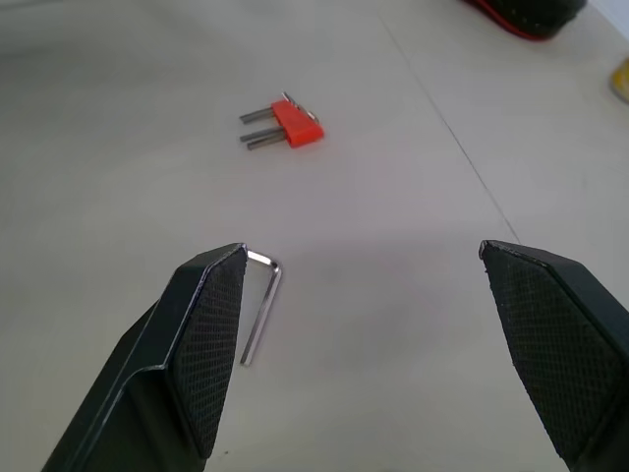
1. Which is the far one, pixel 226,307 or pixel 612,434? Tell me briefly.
Farther: pixel 226,307
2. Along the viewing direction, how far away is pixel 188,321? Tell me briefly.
About 64 mm.
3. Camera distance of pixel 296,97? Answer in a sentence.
Its depth is about 359 mm.
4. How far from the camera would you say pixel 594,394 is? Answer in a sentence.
The camera is 61 mm from pixel 594,394.
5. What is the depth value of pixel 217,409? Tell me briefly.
Estimated at 76 mm.
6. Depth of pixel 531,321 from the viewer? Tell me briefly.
Around 79 mm.
